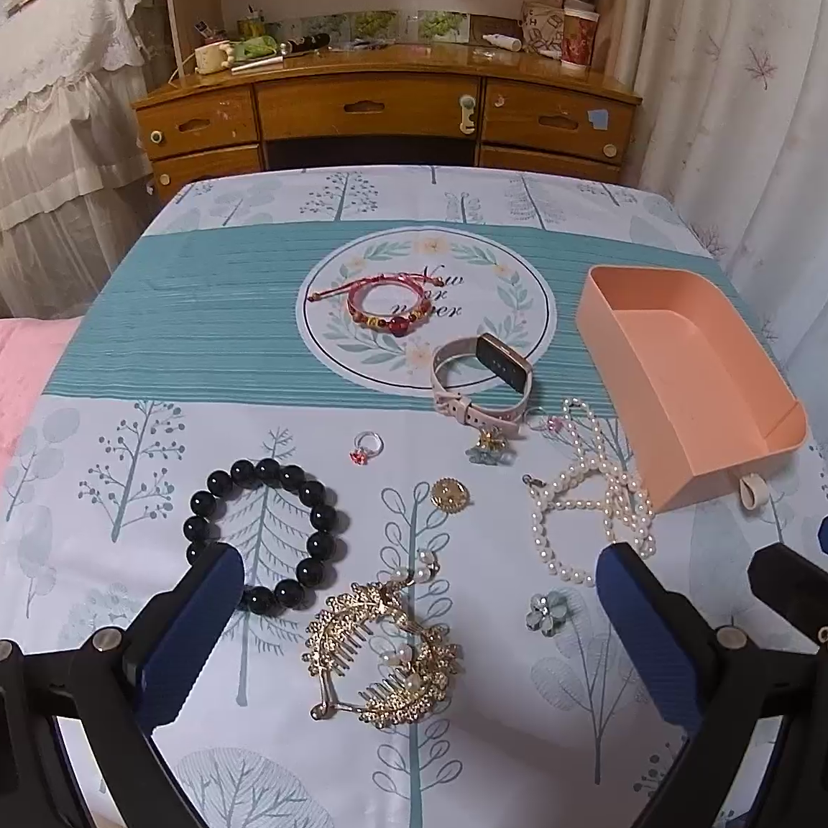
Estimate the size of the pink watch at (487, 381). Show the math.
Physical size ~ 6.9 cm
Endpoints: (431, 365), (529, 394)
Size in the image = sqrt((529 - 431)**2 + (394 - 365)**2) = 102 px
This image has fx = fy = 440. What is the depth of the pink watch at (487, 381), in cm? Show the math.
Distance from the camera = focal length * physical size / size in the image = 440 * 6.9 / 102 = 29.8 cm
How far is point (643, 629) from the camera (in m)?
0.083
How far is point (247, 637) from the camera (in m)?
0.195
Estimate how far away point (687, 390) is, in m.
0.292
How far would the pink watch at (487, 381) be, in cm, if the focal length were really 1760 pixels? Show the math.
Distance from the camera = focal length * physical size / size in the image = 1760 * 6.9 / 102 = 119.1 cm
